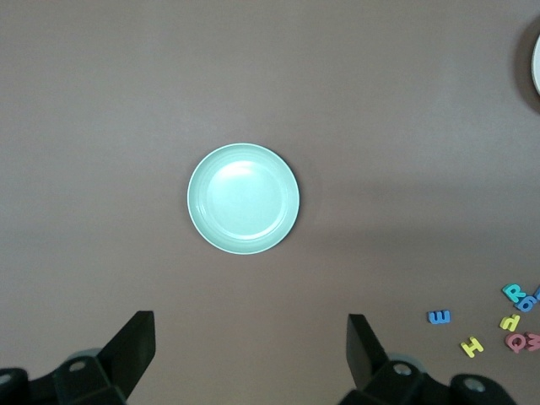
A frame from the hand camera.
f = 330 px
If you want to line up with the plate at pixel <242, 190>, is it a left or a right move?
Left
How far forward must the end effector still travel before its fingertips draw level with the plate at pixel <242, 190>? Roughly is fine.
442 millimeters
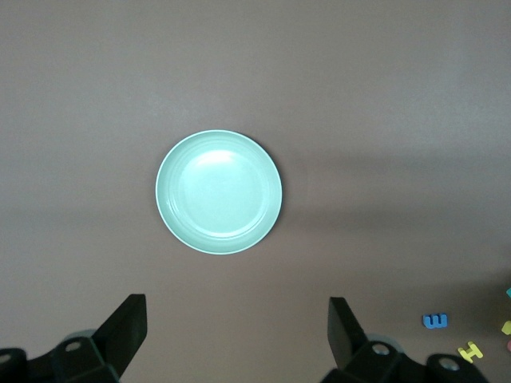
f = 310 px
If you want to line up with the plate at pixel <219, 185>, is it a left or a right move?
Left
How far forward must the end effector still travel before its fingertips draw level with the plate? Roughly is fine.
346 millimeters
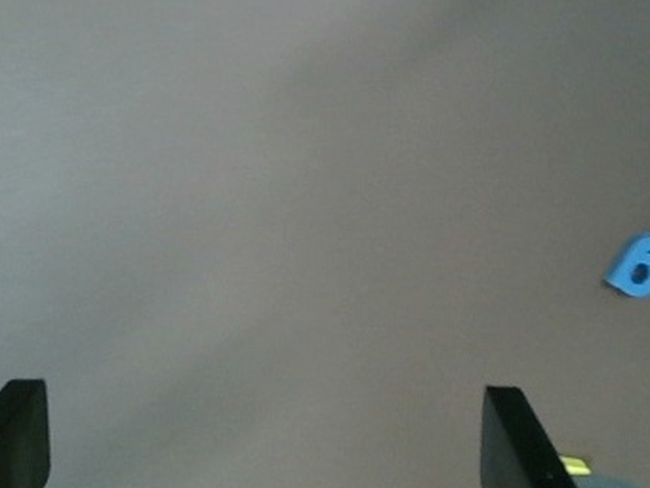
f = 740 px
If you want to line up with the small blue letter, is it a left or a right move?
Right
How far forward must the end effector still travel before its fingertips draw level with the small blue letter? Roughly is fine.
211 millimeters
